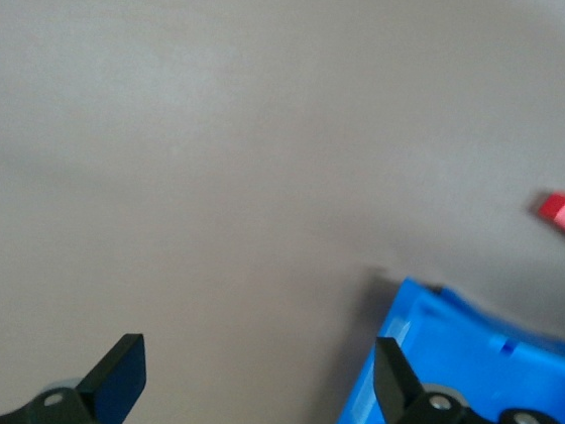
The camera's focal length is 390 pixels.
pixel (349, 392) depth (from camera) (cm) = 53.5
measured distance pixel (129, 69) to pixel (132, 159) (cm) = 10.7
camera range to the bin at (460, 359) (cm) = 53.3
